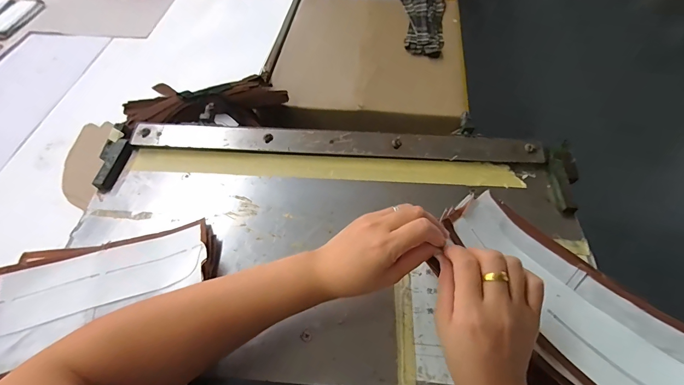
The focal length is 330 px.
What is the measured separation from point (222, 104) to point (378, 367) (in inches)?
22.09

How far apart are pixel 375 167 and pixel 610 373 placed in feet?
1.02

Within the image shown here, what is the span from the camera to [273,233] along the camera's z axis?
41.2 centimetres

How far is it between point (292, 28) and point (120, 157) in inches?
23.74

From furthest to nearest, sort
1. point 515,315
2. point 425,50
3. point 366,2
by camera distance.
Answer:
point 366,2
point 425,50
point 515,315

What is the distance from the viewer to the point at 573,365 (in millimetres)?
273

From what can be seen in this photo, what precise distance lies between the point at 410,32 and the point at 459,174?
556 mm

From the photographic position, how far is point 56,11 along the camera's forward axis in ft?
3.23

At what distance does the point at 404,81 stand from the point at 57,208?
0.81 m

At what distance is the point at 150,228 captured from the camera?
420 mm

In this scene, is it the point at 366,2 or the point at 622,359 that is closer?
the point at 622,359

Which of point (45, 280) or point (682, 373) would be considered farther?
point (45, 280)

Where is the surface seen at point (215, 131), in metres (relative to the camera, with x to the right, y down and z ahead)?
(-0.183, -0.089, 0.480)

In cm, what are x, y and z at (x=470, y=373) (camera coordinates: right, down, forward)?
(9.5, 13.3, 24.3)

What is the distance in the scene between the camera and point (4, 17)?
945mm

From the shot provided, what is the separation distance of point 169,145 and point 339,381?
0.39m

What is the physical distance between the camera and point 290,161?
0.46 meters

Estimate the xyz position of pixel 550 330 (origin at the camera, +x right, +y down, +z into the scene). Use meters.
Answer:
(0.181, 0.120, 0.286)

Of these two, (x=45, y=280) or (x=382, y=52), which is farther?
(x=382, y=52)

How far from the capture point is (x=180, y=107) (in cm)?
66.6

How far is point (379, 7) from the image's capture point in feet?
3.05

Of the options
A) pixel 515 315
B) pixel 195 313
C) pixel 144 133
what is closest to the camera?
pixel 515 315

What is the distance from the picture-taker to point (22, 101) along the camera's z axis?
31.46 inches
